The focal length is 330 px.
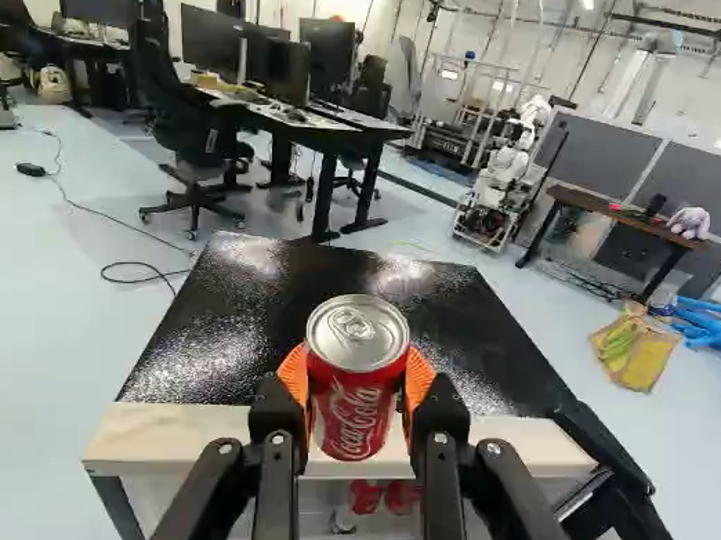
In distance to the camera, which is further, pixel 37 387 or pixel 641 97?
pixel 641 97

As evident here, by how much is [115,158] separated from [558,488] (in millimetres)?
3827

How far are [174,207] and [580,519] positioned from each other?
2.55 meters

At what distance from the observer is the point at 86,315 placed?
4.437 feet

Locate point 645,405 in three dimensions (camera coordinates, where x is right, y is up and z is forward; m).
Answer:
(1.480, -0.701, 1.637)

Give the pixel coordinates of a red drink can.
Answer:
(352,413)

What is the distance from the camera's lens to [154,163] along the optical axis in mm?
3132

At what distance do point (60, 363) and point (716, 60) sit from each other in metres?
7.56

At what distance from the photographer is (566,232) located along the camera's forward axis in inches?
120.80

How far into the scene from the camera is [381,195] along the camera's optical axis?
3789 mm

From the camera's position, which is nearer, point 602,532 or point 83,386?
point 602,532

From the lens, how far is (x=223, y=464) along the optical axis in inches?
4.32

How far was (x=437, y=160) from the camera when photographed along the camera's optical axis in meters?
5.35

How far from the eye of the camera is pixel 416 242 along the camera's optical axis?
2829 mm

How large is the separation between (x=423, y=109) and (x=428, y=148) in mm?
817

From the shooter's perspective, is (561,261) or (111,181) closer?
(111,181)

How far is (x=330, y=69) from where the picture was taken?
7.389 ft

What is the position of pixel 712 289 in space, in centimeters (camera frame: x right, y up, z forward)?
(274.9, -15.1, 254.3)
